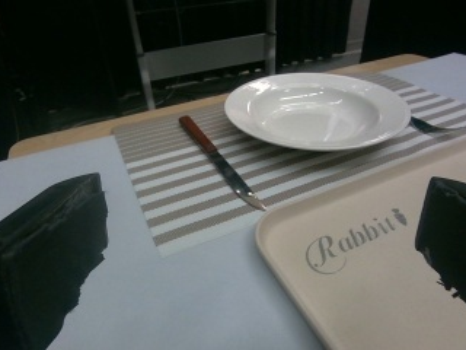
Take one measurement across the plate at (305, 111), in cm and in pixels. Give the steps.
Actual size: about 20.6 cm
Edges: (226, 111), (409, 111)
Apparent size = 409 - 226 = 183 px
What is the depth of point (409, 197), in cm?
28.2
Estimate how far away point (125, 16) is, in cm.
163.9
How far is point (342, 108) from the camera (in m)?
0.420
